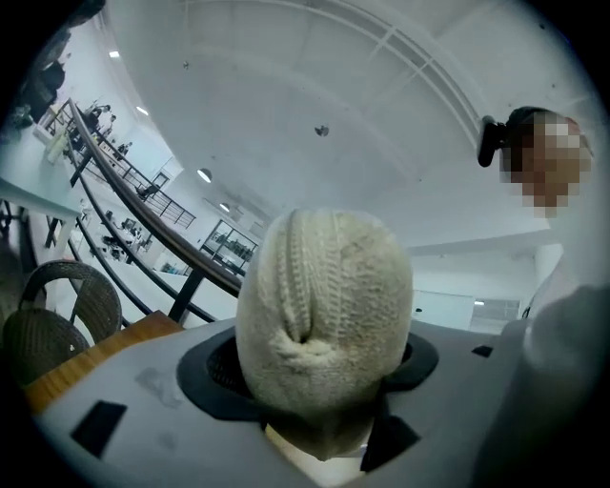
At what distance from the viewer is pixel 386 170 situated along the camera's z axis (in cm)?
225.3

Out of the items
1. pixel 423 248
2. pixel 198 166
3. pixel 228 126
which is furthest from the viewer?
pixel 198 166

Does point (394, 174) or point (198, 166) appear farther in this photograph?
point (198, 166)

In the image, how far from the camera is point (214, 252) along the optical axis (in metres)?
6.339

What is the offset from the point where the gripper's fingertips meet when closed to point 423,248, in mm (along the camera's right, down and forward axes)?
(1370, 11, 1350)

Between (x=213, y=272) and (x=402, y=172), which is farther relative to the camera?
(x=402, y=172)

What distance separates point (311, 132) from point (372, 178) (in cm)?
149.2

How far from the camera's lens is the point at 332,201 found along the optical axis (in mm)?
3920

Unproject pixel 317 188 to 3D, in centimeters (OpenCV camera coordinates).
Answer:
(25.4, -147.3, 373.0)

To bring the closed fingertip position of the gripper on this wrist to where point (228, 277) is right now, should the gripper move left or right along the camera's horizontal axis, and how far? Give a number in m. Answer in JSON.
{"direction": "left", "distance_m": 0.354}

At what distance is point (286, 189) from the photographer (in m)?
4.424

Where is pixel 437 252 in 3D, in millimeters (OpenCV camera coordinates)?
(1497, 106, 1338)

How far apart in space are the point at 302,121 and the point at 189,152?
411.6 cm

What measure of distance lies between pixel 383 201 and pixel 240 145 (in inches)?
156.08

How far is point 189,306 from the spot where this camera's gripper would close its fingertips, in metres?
0.731

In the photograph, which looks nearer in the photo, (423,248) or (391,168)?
(423,248)

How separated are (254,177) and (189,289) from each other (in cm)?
482.5

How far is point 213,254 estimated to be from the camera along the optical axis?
6.320 m

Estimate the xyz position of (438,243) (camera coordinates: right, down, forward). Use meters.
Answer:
(1.418, 0.006, 1.255)

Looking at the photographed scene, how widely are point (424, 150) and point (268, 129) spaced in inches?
121.37

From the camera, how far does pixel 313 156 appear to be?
113.49 inches

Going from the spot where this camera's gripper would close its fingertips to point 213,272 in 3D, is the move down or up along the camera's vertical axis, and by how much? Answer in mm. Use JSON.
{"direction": "down", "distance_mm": 72}

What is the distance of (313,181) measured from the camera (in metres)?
3.594

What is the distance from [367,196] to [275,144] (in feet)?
8.201

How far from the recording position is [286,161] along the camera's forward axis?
3406mm

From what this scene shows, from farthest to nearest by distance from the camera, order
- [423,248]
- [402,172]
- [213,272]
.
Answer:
1. [402,172]
2. [423,248]
3. [213,272]

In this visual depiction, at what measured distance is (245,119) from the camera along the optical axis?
256.9 cm
